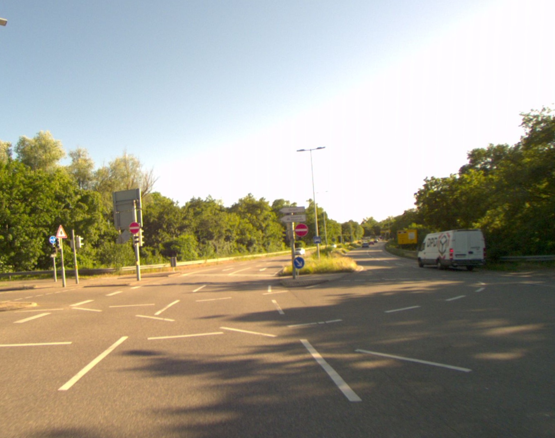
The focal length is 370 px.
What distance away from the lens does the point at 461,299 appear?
12603mm

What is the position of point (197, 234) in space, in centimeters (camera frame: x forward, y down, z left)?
(5711, 239, 1305)

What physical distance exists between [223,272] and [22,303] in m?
16.7

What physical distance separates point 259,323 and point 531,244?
25.1 meters

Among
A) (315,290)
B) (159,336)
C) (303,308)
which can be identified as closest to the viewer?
(159,336)

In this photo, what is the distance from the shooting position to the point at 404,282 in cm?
1806

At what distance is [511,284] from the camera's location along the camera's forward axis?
1675cm

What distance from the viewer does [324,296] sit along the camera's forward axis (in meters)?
13.8

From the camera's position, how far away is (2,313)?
10.1 metres

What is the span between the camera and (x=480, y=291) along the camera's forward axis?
1431 centimetres

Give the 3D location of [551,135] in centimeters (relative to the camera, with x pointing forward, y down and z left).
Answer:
(2712, -471, -1563)

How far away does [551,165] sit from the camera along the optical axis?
85.2 feet

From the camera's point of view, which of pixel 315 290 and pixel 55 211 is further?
pixel 55 211

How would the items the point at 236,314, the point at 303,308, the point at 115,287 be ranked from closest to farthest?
1. the point at 236,314
2. the point at 303,308
3. the point at 115,287

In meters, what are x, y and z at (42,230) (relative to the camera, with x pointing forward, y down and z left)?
(31.45, 0.86, 22.21)

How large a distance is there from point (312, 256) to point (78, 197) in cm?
2830

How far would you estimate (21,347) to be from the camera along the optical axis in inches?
245

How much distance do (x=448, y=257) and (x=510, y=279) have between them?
26.1 feet

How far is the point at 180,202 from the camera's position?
57179 mm

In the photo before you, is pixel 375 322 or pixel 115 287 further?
pixel 115 287

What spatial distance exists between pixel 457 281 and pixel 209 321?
41.7 ft

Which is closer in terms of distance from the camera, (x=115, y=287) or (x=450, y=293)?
(x=450, y=293)

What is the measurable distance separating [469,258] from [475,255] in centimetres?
37
